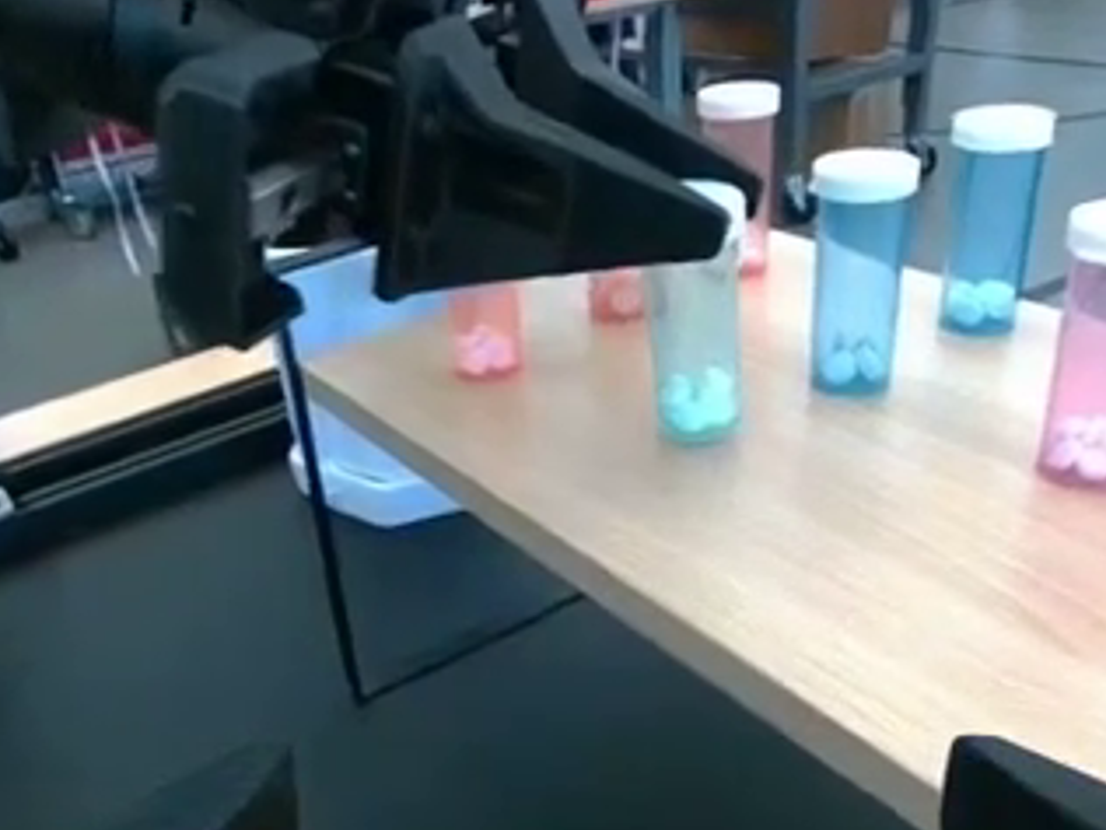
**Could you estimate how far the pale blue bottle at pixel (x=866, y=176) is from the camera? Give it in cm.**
Around 29 cm.

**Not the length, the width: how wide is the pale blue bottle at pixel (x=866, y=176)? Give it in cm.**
roughly 2 cm

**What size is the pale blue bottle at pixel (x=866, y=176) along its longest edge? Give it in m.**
Looks like 0.07 m.

